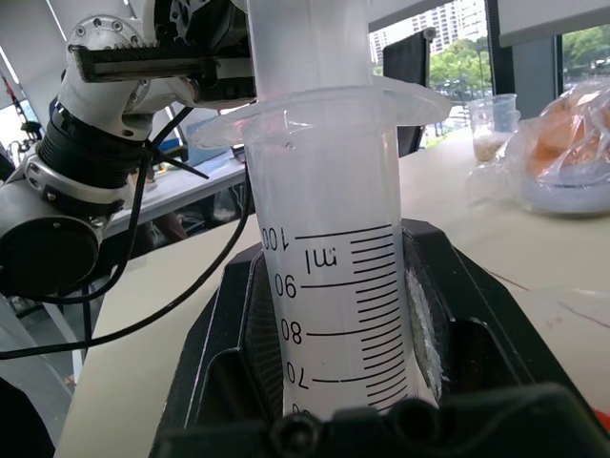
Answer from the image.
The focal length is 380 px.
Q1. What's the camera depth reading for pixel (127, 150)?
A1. 24.3 cm

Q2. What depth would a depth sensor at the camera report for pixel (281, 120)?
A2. 7.6 cm

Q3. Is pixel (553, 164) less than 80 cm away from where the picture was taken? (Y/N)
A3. Y

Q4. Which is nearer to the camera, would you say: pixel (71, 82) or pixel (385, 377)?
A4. Pixel (385, 377)

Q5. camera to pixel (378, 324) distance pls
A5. 7.8 cm

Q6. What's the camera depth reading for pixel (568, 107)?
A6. 39.9 cm

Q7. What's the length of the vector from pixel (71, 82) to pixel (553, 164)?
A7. 41.0 cm

